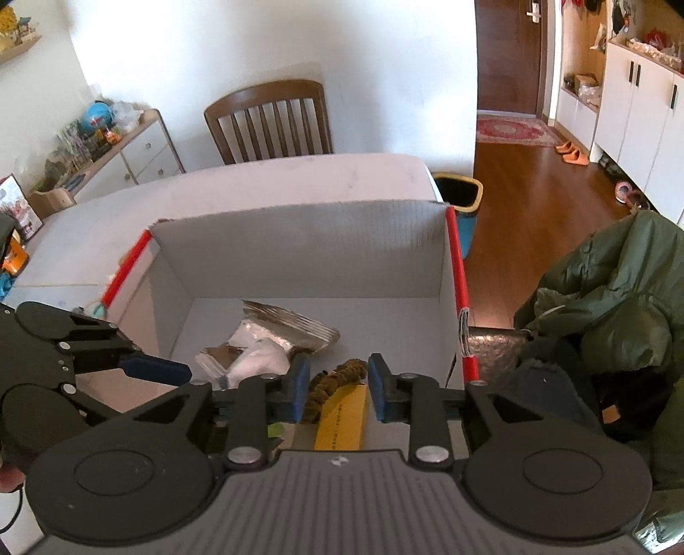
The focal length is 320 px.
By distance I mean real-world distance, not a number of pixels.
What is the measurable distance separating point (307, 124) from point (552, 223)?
1308 mm

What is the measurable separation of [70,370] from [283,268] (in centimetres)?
20.7

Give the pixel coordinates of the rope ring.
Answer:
(337,380)

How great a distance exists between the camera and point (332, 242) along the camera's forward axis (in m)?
0.264

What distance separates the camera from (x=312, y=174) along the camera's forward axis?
485mm

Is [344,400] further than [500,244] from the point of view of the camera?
No

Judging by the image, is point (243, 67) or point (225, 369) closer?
point (225, 369)

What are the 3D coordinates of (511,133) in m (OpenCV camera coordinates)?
(1.351, -1.179, 2.037)

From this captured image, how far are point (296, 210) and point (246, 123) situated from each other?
3.358 feet

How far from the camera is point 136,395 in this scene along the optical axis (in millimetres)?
242

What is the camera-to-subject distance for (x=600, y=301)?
1.292 feet

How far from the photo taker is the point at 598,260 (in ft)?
1.349

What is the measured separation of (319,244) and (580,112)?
2626 mm

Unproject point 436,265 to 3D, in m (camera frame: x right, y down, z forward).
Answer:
(0.083, -0.016, 0.262)

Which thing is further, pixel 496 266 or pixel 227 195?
pixel 496 266

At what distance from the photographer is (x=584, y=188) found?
1534 millimetres

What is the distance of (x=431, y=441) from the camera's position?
0.060m

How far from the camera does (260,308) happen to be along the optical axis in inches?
10.75
